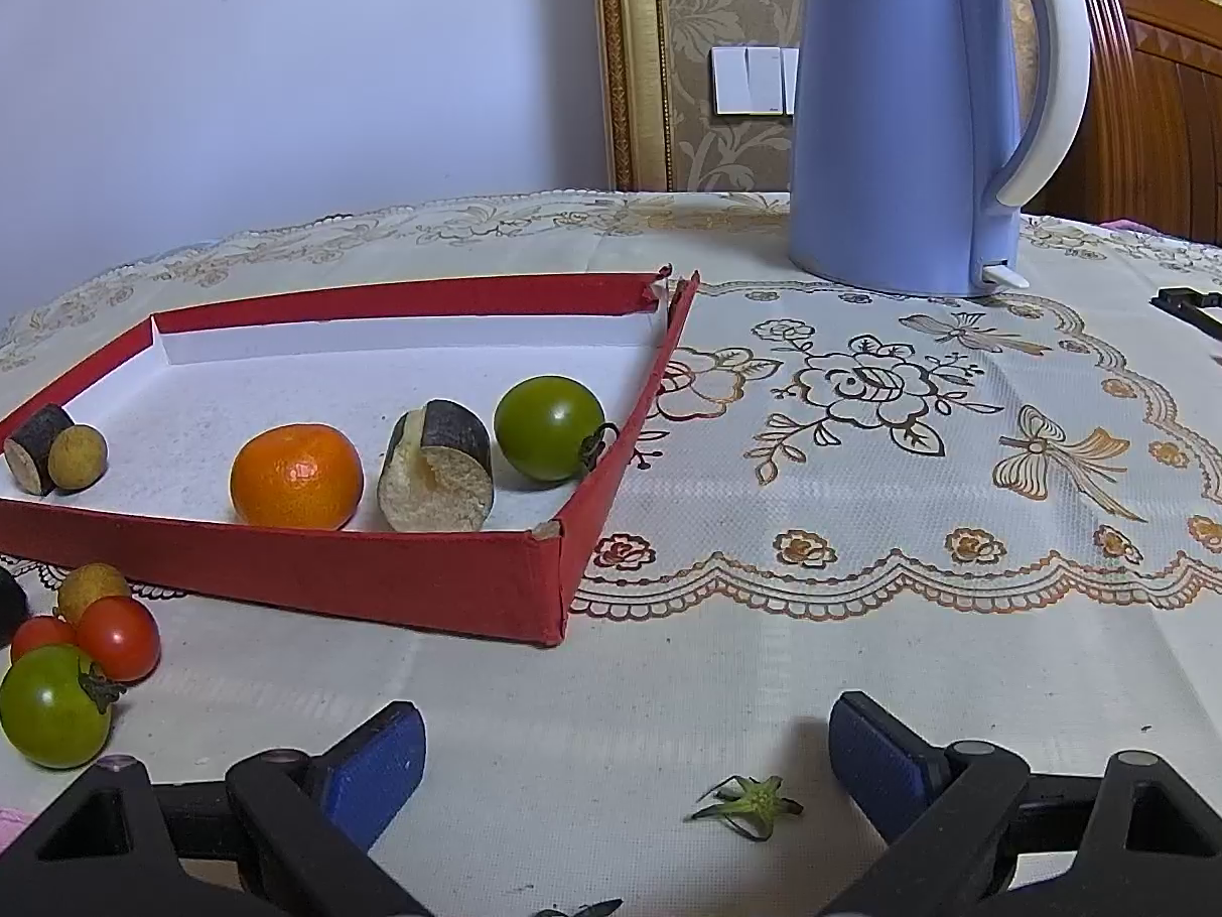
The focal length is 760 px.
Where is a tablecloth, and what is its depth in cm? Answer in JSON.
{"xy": [840, 646], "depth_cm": 18.1}
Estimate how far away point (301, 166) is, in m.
0.896
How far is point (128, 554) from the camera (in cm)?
20.6
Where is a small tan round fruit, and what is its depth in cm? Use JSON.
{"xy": [79, 456], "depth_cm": 26.7}
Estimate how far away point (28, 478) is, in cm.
26.7
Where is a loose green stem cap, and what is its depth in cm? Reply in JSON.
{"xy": [750, 802], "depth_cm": 14.7}
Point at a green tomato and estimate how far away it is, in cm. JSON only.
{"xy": [548, 428], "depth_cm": 23.2}
